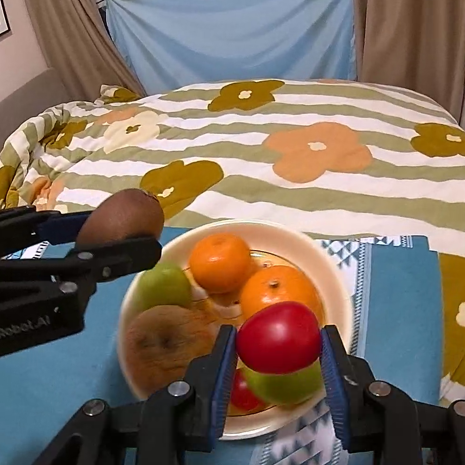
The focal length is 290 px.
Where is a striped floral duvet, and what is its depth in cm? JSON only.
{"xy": [276, 147], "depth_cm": 72.2}
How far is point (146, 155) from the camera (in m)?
0.807
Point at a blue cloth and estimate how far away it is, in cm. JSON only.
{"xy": [55, 391], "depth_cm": 21.8}
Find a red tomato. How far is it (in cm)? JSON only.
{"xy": [278, 337], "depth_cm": 10.5}
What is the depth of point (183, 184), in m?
0.680
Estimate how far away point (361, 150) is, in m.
0.686
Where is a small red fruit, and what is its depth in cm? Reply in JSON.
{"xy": [243, 393], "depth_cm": 18.7}
